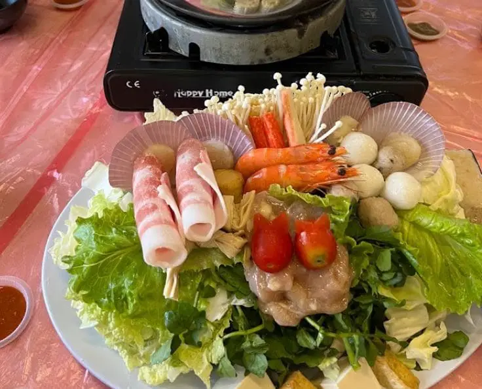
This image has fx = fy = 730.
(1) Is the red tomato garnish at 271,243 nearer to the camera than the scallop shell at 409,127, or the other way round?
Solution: The red tomato garnish is nearer.
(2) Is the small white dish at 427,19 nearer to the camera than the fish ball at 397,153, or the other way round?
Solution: The fish ball is nearer.
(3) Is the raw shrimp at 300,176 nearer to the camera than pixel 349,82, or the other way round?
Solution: The raw shrimp at 300,176 is nearer.
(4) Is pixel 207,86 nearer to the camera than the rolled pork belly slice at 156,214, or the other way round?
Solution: The rolled pork belly slice at 156,214 is nearer.
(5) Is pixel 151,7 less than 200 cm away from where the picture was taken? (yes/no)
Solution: yes
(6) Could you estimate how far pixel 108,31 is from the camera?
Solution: 95.5 cm.
